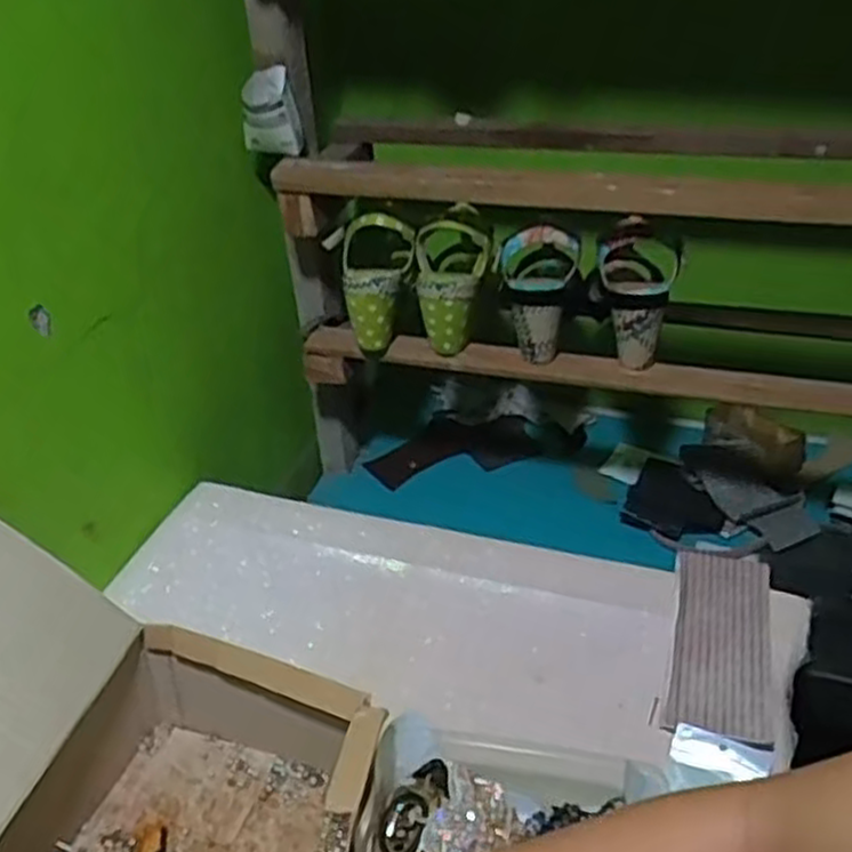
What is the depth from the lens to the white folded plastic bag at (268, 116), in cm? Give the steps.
Edges: (273, 64), (284, 156)
True span across the view ≈ 9.4 cm
Apparent span = √((284 - 273)² + (156 - 64)²) = 93 px
Focal length ≈ 850 px
Depth = focal length × true span / apparent span = 850 × 9.4 / 93 = 85.9 cm
